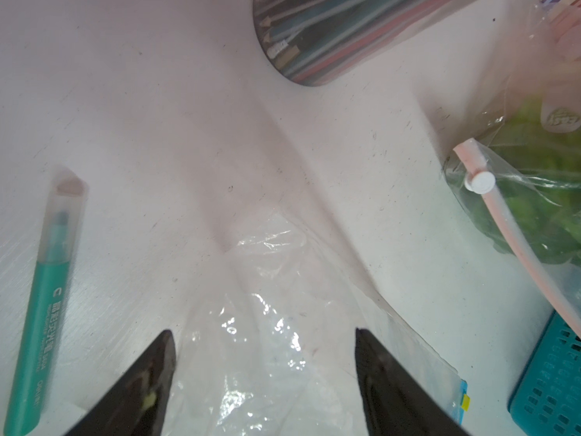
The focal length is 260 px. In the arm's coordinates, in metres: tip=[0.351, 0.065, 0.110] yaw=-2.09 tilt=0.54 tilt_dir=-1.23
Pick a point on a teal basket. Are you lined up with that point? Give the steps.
Teal basket: at (573, 396)
Going straight down, the gripper lands at: (215, 266)
Offset right in the image ≈ 0.378 m
Offset up in the image ≈ -0.168 m
Image right, in the arm's axes = (cos(yaw), sin(yaw)) = (cos(-2.09), sin(-2.09)) = (-0.496, -0.868)
Image up, in the arm's axes = (-sin(yaw), cos(yaw)) = (0.868, -0.496)
Move = offset right × image right + offset up × image up = 0.378 × (-0.496, -0.868) + (-0.168) × (0.868, -0.496) = (-0.333, -0.245) m
New position = tip + move = (0.351, 0.065) + (-0.333, -0.245) = (0.018, -0.180) m
Distance to move = √((-0.333)² + (-0.245)²) = 0.413 m
Lined up (within 0.02 m)? 0.413 ≥ 0.02, so no
